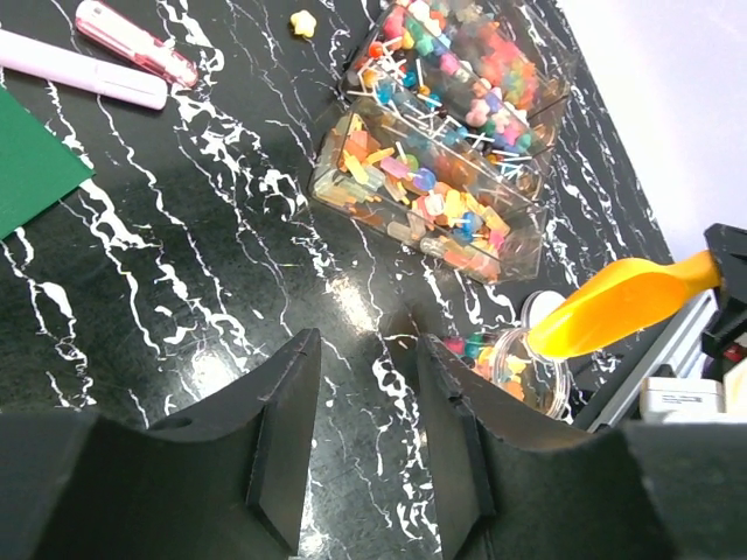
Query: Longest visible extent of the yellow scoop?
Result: 148 millimetres
